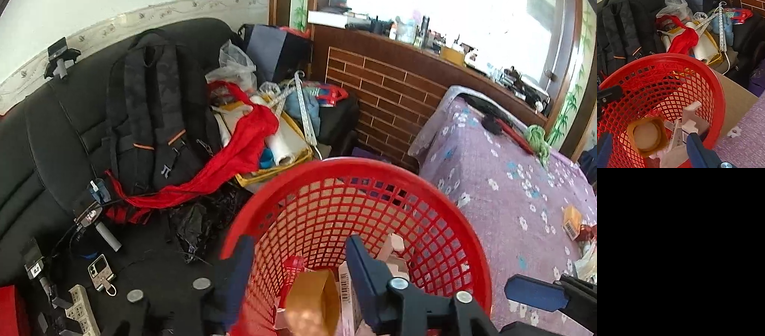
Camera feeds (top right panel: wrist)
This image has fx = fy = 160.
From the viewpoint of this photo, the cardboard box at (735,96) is 38.4 centimeters away.
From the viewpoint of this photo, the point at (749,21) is 80.5 centimeters away.
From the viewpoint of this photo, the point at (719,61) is 68.9 centimeters away.
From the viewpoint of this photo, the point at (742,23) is 80.7 centimeters away.
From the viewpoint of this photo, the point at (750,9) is 93.2 centimeters away.
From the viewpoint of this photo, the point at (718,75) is 44.4 centimeters away.
